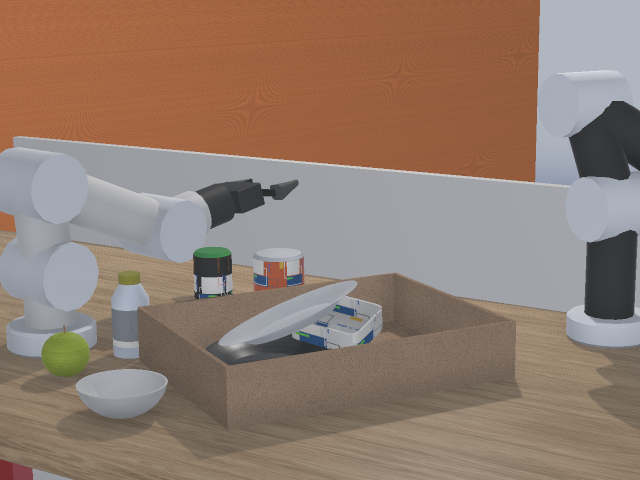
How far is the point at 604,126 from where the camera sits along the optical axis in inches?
69.62

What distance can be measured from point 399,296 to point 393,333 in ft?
0.220

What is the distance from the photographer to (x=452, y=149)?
640.7 cm

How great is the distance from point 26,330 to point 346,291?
0.452m

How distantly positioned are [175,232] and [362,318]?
32.9 cm

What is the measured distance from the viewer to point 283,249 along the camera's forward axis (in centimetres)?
188.9

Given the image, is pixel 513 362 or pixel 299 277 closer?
pixel 513 362

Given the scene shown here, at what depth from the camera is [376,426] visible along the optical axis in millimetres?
1478

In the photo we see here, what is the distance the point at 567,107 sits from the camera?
176.9cm

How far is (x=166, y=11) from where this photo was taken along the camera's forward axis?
5.049 metres

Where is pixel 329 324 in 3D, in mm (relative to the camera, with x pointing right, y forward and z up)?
(13, 1741, -115)

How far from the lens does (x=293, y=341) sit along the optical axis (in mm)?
1747

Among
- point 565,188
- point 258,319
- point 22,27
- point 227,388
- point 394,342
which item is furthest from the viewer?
point 22,27

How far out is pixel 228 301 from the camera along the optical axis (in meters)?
1.768

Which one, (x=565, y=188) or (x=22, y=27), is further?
(x=22, y=27)

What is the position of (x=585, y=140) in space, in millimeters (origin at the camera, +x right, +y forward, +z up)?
(366, 1771, 137)

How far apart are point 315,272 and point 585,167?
66.3 centimetres
